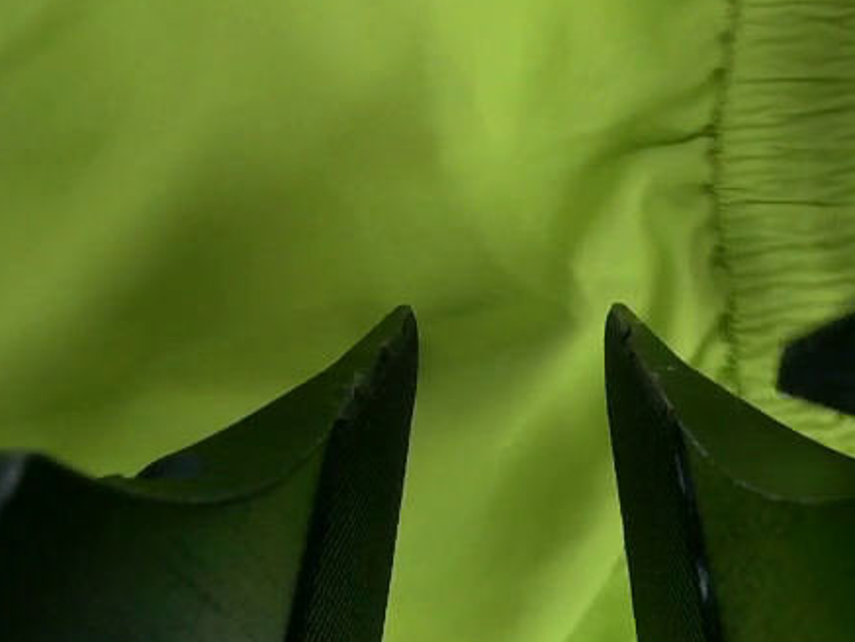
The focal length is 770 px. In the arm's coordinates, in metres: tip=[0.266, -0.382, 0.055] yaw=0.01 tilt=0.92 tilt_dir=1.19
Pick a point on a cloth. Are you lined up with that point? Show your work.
Cloth: pixel (272, 49)
Spot straight below the gripper: (454, 298)
Gap right in the picture ≈ -0.037 m
Gap up in the picture ≈ 0.052 m
Picture right, in the arm's axes = (cos(yaw), sin(yaw)) = (cos(0.01), sin(0.01)) = (1.000, 0.010)
Picture up, in the arm's axes = (-sin(yaw), cos(yaw)) = (-0.010, 1.000)
Move = gap right · picture right + gap up · picture up = -0.037 · (1.000, 0.010) + 0.052 · (-0.010, 1.000) = (-0.038, 0.052) m
Goal = tip + move = (0.266, -0.382) + (-0.038, 0.052) = (0.228, -0.330) m
Distance to move = √((-0.038)² + 0.052²) = 0.064 m
Lined up (within 0.02 m)? 0.064 ≥ 0.02, so no
